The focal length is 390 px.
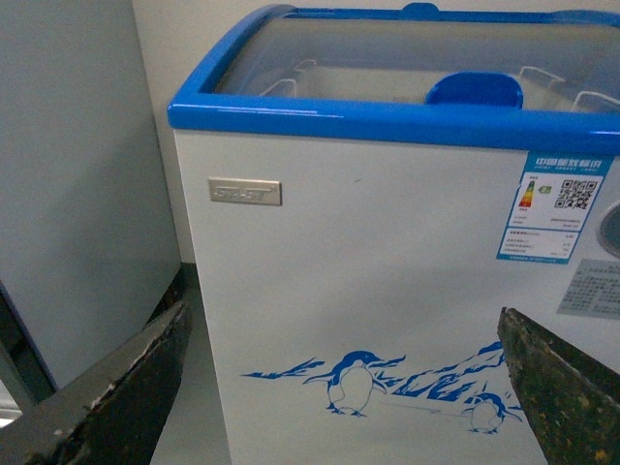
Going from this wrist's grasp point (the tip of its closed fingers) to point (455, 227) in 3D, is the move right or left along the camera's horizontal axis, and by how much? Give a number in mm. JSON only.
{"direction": "right", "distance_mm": 123}

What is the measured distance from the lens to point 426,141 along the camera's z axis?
0.310 m

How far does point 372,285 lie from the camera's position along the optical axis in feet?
1.293

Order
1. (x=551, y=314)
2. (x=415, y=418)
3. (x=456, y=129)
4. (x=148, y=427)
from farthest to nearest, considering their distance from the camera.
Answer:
1. (x=415, y=418)
2. (x=551, y=314)
3. (x=456, y=129)
4. (x=148, y=427)

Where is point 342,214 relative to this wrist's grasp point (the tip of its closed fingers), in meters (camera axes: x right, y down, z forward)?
(0.021, -0.043, 0.257)

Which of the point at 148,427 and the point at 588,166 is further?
the point at 588,166

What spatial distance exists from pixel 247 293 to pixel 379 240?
0.158 metres

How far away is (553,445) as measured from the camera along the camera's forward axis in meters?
0.081

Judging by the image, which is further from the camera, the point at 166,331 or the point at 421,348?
the point at 421,348

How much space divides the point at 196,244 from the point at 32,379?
0.479 meters

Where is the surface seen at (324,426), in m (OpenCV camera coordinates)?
(0.020, 0.262, 0.533)

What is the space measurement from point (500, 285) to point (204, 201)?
11.74 inches

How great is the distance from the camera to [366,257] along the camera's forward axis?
0.378m

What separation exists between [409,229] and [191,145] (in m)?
0.212

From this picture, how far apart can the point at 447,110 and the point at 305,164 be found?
12.4cm

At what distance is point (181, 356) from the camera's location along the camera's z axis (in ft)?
0.309

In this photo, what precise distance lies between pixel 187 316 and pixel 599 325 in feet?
1.430

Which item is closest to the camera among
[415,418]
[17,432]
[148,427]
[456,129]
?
[17,432]

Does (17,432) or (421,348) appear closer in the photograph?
(17,432)

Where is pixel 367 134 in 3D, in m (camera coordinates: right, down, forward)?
(0.047, -0.084, 0.314)

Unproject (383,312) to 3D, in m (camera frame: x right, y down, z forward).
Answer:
(0.078, 0.079, 0.410)

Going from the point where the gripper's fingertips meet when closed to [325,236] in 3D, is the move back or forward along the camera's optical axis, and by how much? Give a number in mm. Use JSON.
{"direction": "forward", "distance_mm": 272}

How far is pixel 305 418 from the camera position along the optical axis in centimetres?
52.9

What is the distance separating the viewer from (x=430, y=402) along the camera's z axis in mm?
478

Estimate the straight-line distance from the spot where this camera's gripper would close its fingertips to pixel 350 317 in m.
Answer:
0.327

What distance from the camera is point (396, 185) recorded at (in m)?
0.336

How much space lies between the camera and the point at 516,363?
9.3 centimetres
